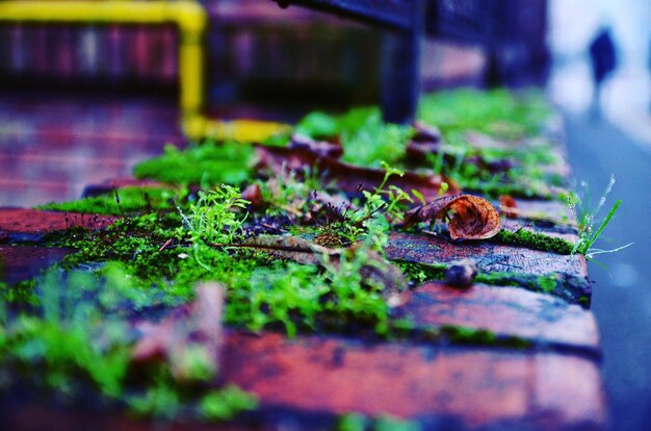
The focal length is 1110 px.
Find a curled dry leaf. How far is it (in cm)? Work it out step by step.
Location: (349, 173)
Opposite edges: (258, 154), (458, 192)
Size in the image = √((458 - 258)² + (192 - 154)²) = 204 px
Real size ≈ 14.7 cm
Distance from the camera = focal length · real size / size in the image = 1110 · 14.7 / 204 = 80.0 cm
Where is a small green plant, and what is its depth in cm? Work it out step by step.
Location: (590, 220)
Opposite edges: (587, 184), (591, 258)
Size in the image = √((591 - 587)² + (258 - 184)²) = 74 px
Real size ≈ 4.5 cm
Distance from the camera = focal length · real size / size in the image = 1110 · 4.5 / 74 = 67.5 cm
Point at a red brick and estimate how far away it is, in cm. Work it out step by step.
Location: (504, 314)
Opposite edges: (411, 298), (596, 329)
Size in the image = √((596 - 411)² + (329 - 298)²) = 188 px
Real size ≈ 9.1 cm
Distance from the camera = focal length · real size / size in the image = 1110 · 9.1 / 188 = 53.7 cm
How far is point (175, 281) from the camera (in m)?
0.564
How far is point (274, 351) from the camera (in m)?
0.500
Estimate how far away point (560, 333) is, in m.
0.517
